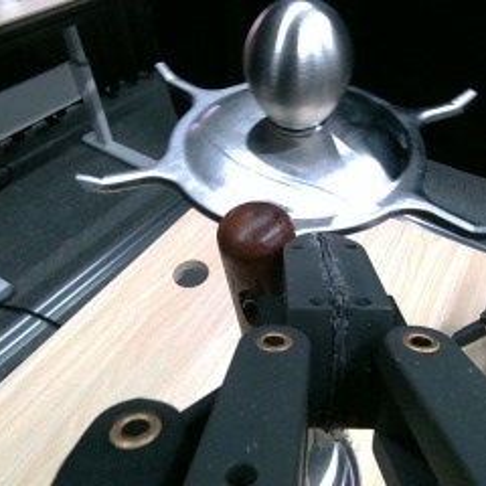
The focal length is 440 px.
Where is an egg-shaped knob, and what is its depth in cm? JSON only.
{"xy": [298, 53], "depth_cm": 13.5}
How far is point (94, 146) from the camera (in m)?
2.018
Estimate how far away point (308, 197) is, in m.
0.150
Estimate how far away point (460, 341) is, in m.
0.485
